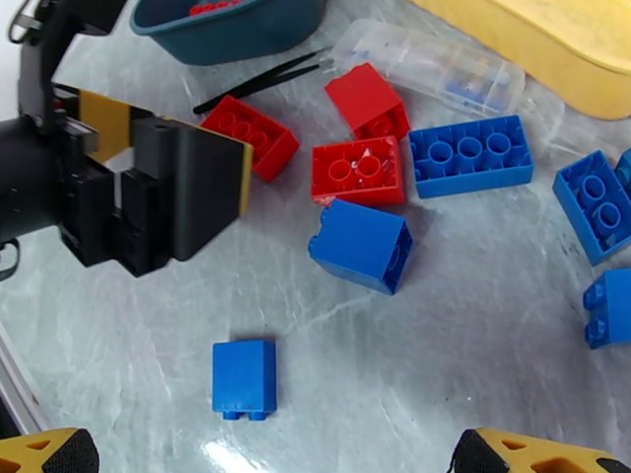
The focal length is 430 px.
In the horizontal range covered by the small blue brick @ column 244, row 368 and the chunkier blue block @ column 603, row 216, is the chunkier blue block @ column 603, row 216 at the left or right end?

right

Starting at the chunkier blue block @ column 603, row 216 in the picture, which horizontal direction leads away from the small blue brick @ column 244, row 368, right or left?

right

